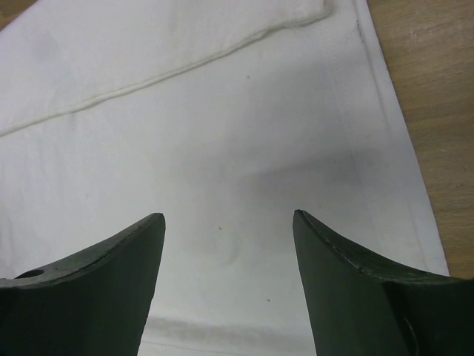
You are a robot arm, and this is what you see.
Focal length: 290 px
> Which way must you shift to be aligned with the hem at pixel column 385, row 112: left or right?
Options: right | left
right
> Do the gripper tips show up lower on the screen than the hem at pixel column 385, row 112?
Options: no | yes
yes
